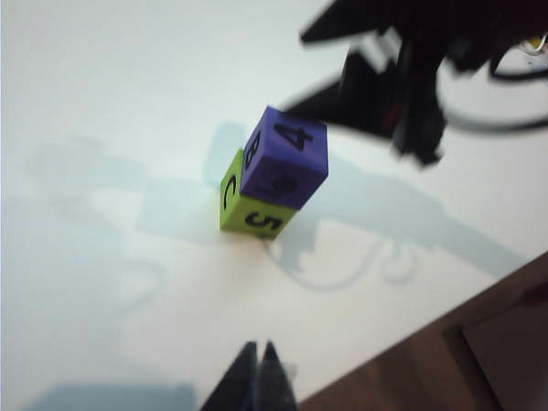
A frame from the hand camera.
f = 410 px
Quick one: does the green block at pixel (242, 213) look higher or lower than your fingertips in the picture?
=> Higher.
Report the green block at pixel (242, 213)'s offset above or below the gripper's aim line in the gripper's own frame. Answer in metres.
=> 0.093 m down.
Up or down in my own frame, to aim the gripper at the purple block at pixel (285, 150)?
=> Down.
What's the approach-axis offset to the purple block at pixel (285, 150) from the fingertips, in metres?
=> 0.200 m.
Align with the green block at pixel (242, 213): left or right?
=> Left.
